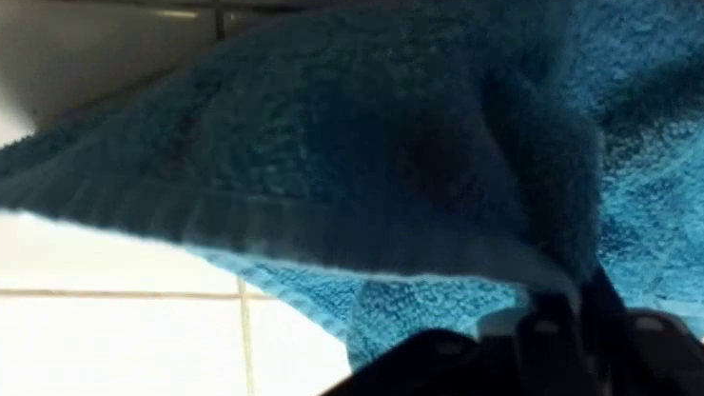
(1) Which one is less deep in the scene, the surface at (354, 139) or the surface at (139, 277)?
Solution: surface at (354, 139)
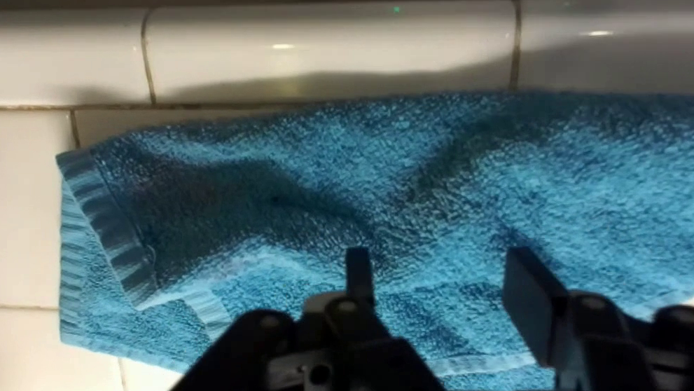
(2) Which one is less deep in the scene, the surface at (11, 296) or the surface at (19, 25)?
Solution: surface at (19, 25)
